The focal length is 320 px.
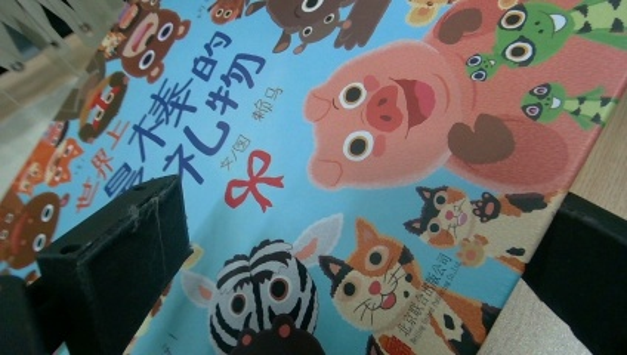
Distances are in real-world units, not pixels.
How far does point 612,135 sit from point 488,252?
0.535ft

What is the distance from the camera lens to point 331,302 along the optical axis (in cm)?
8.5

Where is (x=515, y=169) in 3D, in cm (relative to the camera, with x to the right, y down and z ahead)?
(4.7, -0.2, 7.5)

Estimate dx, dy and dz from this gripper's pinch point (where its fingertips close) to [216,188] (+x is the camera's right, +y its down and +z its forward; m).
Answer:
(-0.046, -0.004, 0.006)

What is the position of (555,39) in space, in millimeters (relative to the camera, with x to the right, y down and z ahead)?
(61, -35, 80)

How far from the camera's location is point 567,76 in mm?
76

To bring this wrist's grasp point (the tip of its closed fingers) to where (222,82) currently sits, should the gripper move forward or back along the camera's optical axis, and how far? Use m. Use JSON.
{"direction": "forward", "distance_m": 0.035}

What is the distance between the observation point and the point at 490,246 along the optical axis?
0.074 meters

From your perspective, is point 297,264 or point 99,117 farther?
point 99,117

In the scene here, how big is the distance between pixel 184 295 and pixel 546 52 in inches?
4.93

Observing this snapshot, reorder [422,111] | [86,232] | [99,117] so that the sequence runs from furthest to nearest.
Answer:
[99,117] → [422,111] → [86,232]

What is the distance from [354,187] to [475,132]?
35 millimetres

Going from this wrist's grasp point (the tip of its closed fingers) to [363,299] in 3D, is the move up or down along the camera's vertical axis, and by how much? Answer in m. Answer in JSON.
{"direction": "down", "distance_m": 0.024}

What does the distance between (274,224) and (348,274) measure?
0.028 m

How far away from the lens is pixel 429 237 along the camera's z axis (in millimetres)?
80

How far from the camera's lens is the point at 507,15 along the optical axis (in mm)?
87

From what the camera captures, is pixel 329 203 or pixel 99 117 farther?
pixel 99 117

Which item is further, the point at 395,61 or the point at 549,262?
the point at 395,61

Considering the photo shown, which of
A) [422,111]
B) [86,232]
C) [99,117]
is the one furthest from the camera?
[99,117]

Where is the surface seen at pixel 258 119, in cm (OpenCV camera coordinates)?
(-2.2, -2.3, 12.5)

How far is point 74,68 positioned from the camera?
308mm

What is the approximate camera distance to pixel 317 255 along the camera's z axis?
9.1cm

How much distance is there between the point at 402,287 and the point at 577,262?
0.037 meters

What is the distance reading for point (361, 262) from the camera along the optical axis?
0.279ft

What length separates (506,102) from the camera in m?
0.081

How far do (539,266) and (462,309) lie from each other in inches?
0.83

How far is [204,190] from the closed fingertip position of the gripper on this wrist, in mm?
52
